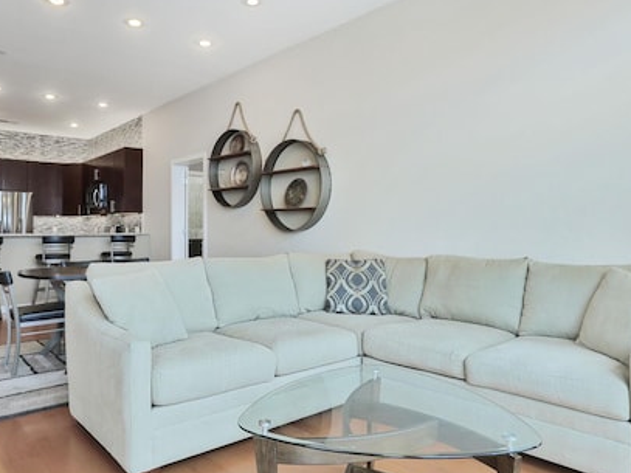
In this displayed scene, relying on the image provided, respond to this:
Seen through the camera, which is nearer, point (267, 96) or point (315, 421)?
point (315, 421)

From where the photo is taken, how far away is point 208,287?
3.11 meters

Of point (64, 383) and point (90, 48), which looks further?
point (90, 48)

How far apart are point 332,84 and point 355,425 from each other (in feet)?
11.3

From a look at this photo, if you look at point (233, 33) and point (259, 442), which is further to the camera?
point (233, 33)

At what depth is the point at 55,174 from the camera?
8649 millimetres

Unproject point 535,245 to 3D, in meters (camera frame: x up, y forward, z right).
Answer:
(-0.06, 3.26, 1.40)

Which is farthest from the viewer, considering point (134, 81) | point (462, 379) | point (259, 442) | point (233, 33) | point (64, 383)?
point (134, 81)

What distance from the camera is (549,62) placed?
3.21 meters

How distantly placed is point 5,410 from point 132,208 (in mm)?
4818

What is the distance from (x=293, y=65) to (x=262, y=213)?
1.52 metres

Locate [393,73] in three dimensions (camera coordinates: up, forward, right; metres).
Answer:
(1.31, 4.05, 0.61)

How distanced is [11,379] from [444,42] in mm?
4010

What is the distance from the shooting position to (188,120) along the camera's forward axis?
6.25m

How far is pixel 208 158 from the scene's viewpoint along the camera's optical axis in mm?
5829

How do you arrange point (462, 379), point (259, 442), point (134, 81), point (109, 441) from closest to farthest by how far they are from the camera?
1. point (259, 442)
2. point (109, 441)
3. point (462, 379)
4. point (134, 81)

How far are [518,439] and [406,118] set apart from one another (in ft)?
9.45

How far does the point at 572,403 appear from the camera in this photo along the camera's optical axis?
2.21 meters

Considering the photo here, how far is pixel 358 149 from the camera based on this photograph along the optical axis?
4.29 meters

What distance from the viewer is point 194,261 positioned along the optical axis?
314 centimetres

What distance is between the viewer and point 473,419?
67.5 inches

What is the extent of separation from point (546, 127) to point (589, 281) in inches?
40.5

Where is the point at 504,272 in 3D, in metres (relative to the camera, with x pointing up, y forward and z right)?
(-0.22, 3.10, 1.15)
